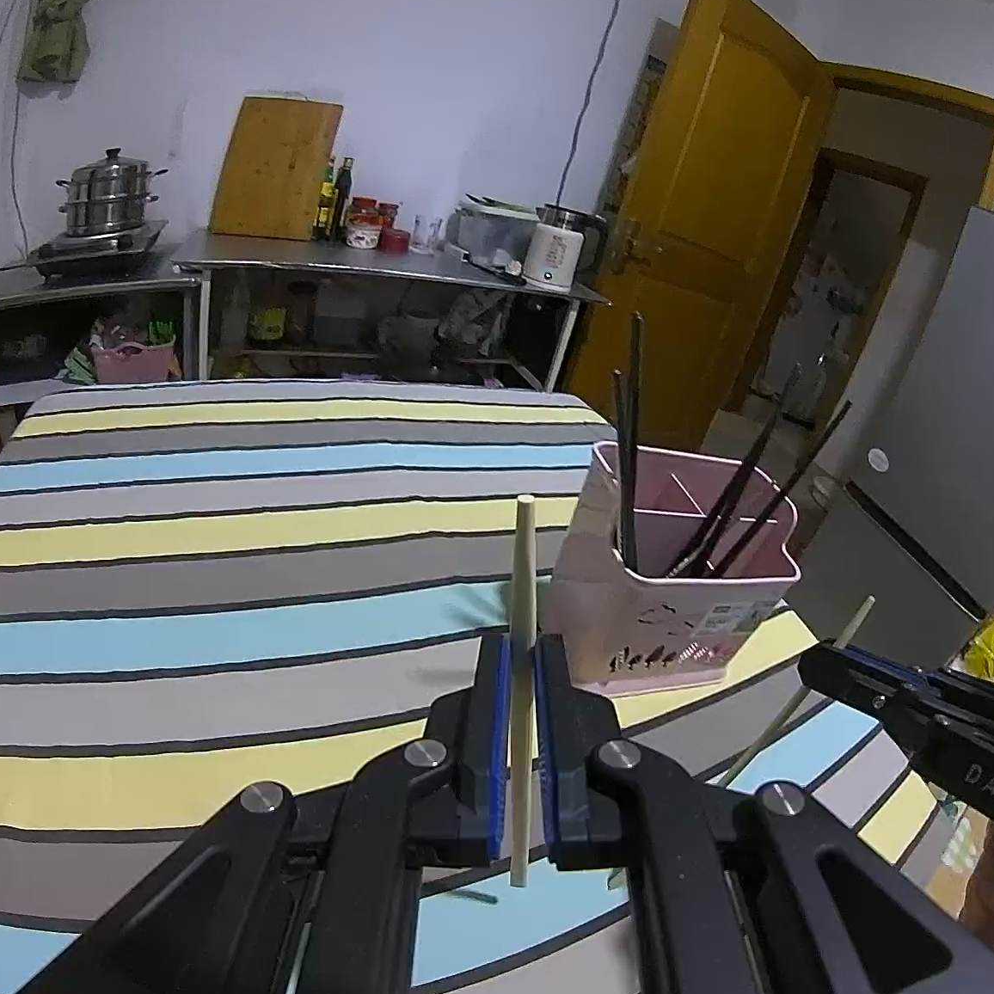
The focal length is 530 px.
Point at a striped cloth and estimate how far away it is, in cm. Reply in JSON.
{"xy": [194, 592], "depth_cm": 31.5}
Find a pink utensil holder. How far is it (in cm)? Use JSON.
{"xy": [634, 631], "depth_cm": 31.3}
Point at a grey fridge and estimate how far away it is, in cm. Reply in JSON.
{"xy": [929, 449], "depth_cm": 91.0}
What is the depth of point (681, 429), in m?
2.16
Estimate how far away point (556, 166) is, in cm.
156.1
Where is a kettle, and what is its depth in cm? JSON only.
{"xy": [557, 242], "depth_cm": 129.8}
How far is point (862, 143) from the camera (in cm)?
211.1
